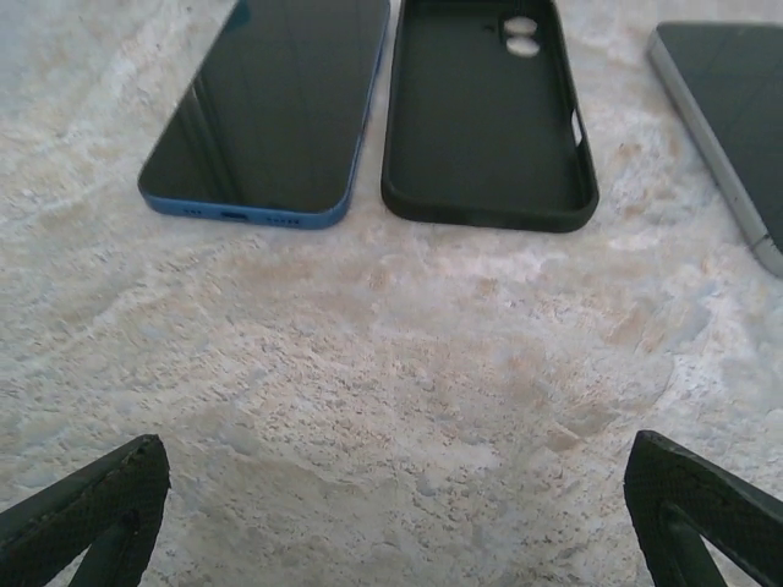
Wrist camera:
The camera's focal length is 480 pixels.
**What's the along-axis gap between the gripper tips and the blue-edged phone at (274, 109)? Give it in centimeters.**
12.1 cm.

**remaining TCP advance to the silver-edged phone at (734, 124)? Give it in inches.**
5.0 in.

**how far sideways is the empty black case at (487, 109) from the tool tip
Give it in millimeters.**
37 mm to the right.

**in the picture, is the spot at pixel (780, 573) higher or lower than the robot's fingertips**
Lower.

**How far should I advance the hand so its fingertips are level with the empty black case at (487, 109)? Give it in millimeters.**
132 mm.

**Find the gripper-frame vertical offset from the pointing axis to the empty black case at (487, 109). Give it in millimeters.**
52 mm up.

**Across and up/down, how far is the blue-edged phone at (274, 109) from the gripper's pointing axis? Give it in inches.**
1.8 in to the left and 2.1 in up.

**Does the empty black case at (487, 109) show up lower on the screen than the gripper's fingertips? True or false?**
False.

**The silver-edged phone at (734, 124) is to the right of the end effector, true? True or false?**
True.

